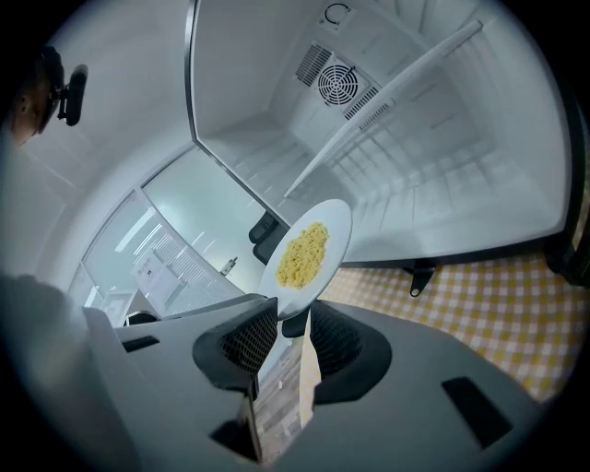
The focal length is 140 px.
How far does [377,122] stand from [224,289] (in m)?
1.468

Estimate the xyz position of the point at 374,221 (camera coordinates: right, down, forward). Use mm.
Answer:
(162, -22, 259)

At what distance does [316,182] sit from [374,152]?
150mm

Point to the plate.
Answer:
(337, 221)

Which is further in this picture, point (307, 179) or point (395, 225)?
point (307, 179)

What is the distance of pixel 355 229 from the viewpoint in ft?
0.985

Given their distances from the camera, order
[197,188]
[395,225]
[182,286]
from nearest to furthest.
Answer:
[395,225] < [182,286] < [197,188]

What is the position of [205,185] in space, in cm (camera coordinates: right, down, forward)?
(-95.8, -49.8, 129.1)

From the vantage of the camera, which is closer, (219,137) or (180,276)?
(219,137)

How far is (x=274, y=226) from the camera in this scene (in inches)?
48.65

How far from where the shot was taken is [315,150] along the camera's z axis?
335 mm

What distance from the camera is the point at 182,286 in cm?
101.9

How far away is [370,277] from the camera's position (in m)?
0.250

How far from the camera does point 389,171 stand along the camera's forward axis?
0.262 metres

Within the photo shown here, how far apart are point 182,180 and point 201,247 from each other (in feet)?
2.550

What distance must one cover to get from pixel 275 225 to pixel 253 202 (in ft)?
1.471

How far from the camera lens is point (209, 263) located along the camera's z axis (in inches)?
46.17

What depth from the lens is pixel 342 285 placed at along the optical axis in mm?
302
